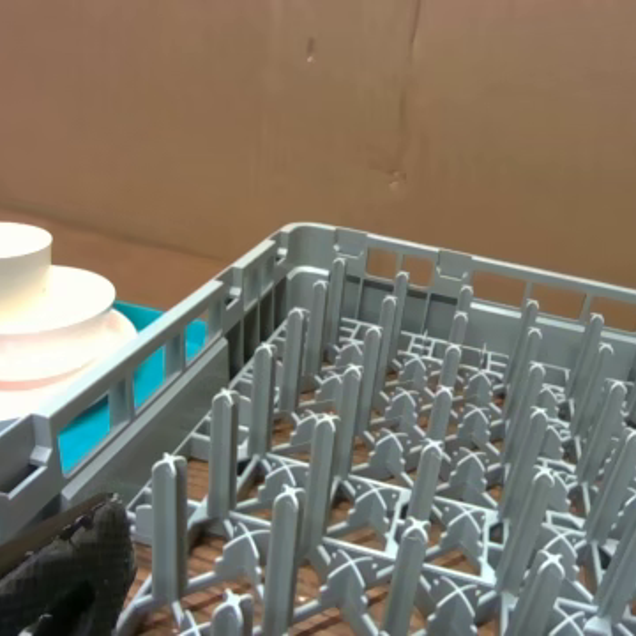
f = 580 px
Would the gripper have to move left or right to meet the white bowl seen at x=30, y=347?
left
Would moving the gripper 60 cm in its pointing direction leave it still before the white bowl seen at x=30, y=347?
no
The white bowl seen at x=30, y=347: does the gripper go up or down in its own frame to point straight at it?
down
